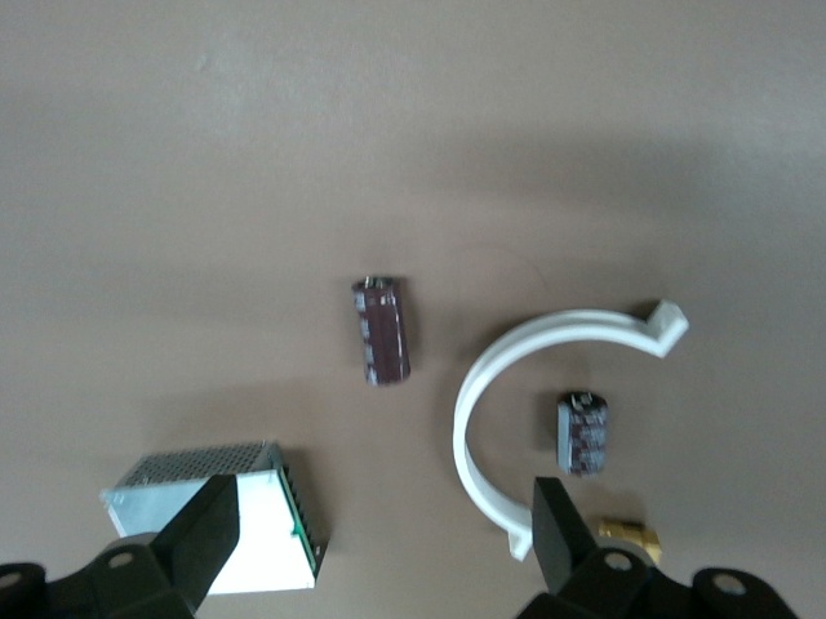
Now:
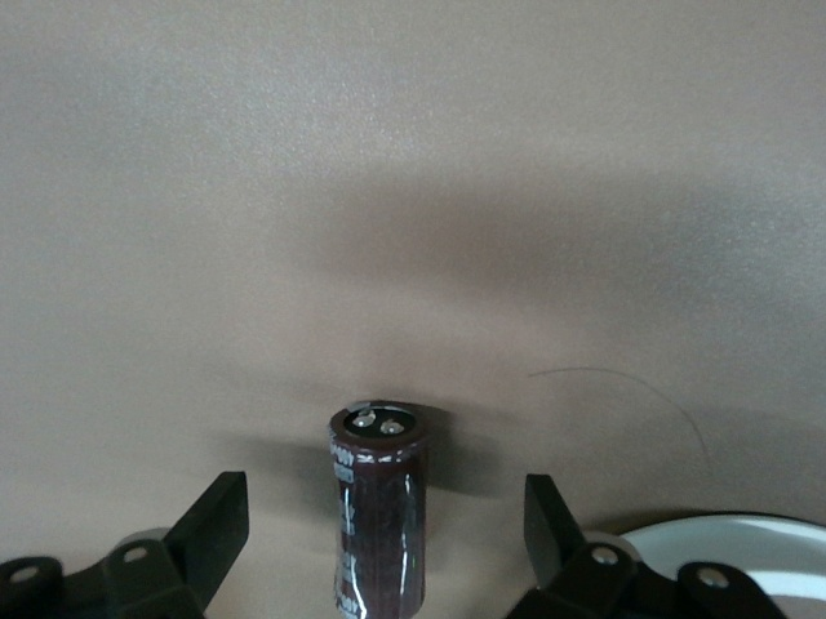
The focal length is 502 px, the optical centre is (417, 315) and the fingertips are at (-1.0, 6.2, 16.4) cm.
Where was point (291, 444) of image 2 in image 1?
[330, 313]
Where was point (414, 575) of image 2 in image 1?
[402, 359]
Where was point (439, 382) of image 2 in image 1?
[403, 263]
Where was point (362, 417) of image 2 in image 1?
[366, 283]
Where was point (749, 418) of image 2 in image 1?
[562, 261]
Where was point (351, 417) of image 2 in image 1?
[361, 284]
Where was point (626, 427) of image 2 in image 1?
[502, 274]
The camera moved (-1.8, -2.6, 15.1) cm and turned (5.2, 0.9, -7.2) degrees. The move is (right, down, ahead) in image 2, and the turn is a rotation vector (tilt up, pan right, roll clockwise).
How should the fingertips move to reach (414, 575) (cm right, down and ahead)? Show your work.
In image 1: (402, 359)
Lens distortion: small
With the camera's turn undone = (402, 359) rotated by (-5.2, -0.9, 7.2) degrees = (386, 403)
Shift in y = 403 - 575 = -172 px
Pixels from centre = 403 - 315 = 88 px
Depth = (focal length * move down - pixels from centre * move ahead) / shift = (502 * (-2.6) - 88 * 15.1) / (-172) = (-1305.2 - 1328.8) / (-172) = -2634 / (-172) = 15.3 cm
Right of the camera = (x - centre x) * depth / focal length = (414 - 417) * 15.3 / 502 = -0.1 cm
Down from the camera = (y - centre y) * depth / focal length = (575 - 315) * 15.3 / 502 = 7.9 cm
From the fingertips = (right, down, depth) - fingertips = (-0.1, 7.9, 15.3) - (-1.0, 6.2, 16.4) = (0.9, 1.7, -1.1) cm
Between the fingers? maybe
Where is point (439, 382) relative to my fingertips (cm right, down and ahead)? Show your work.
In image 1: (403, 263)
Lens distortion: small
With the camera's turn undone = (403, 263) rotated by (-5.2, -0.9, 7.2) degrees = (399, 307)
Shift in y = 307 - 382 = -75 px
Pixels from centre = 307 - 315 = -8 px
Depth = (focal length * move down - pixels from centre * move ahead) / shift = (502 * (-2.6) - (-8) * 15.1) / (-75) = (-1305.2 - (-120.8)) / (-75) = -1184.4 / (-75) = 15.8 cm
Right of the camera = (x - centre x) * depth / focal length = (439 - 417) * 15.8 / 502 = 0.7 cm
Down from the camera = (y - centre y) * depth / focal length = (382 - 315) * 15.8 / 502 = 2.1 cm
From the fingertips = (right, down, depth) - fingertips = (0.7, 2.1, 15.8) - (-1.0, 6.2, 16.4) = (1.7, -4.1, -0.6) cm
Between the fingers? no
